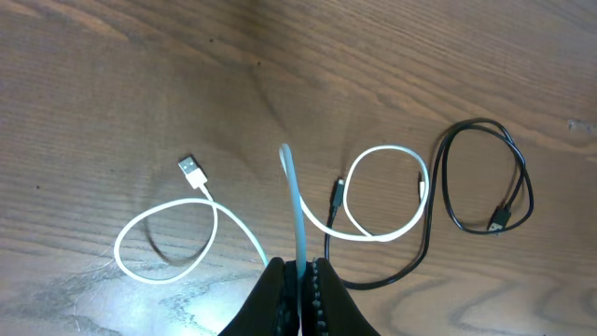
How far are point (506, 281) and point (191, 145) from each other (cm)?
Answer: roughly 40.6 centimeters
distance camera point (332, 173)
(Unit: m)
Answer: roughly 0.307 meters
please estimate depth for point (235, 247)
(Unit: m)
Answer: roughly 0.275 meters
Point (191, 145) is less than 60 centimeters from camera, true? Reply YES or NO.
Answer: YES
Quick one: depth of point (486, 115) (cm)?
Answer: roughly 37.4 centimeters
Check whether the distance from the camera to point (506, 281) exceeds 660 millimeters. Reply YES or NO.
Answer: NO
